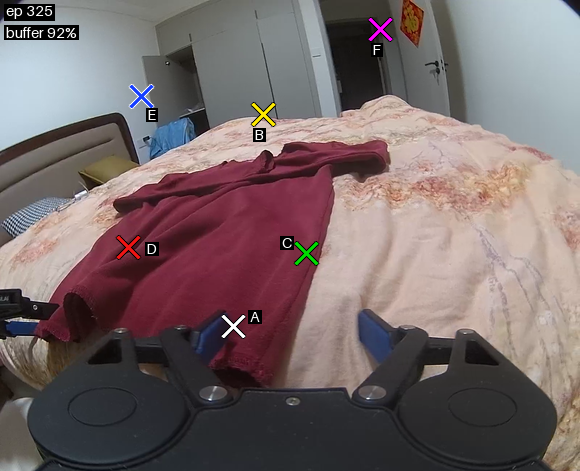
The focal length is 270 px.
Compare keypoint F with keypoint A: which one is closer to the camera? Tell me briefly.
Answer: Keypoint A.
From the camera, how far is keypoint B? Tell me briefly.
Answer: Maybe 2.75 m.
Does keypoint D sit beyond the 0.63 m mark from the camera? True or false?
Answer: false
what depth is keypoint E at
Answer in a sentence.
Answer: I'd say 2.29 m.
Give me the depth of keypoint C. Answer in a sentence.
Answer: Keypoint C sits about 0.21 m away.
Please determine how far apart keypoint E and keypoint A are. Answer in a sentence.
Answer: My estimate is 3.18 m.
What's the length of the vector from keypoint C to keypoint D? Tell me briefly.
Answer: Roughly 0.22 m.
